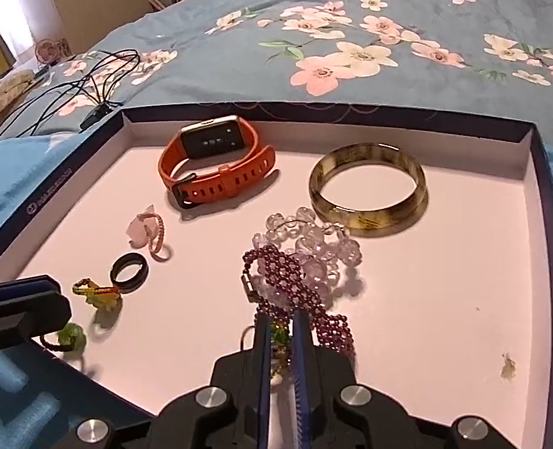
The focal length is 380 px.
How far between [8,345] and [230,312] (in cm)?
9.7

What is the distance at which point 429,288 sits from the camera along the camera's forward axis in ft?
0.490

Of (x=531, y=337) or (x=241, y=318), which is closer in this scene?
(x=531, y=337)

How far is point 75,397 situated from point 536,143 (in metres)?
0.259

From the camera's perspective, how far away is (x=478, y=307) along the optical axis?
0.137m

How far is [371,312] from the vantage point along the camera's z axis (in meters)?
0.148

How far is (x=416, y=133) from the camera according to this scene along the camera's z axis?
200 millimetres

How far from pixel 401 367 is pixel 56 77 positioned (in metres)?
1.155

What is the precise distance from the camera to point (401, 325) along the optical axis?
0.141 meters

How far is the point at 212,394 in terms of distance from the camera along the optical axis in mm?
78

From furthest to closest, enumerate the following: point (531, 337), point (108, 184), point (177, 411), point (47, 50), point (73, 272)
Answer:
point (47, 50) > point (108, 184) > point (73, 272) > point (531, 337) > point (177, 411)

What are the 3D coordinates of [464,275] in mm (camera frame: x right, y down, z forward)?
(82, 22, 149)

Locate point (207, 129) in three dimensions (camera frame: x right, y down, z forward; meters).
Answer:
(-0.045, -0.062, 0.239)

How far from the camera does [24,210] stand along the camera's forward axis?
218 millimetres

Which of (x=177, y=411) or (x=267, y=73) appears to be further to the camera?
(x=267, y=73)

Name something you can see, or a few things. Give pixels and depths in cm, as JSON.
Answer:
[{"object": "bed", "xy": [398, 8], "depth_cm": 68.9}]

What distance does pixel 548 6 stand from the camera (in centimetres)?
70.9

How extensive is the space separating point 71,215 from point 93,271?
0.228 ft
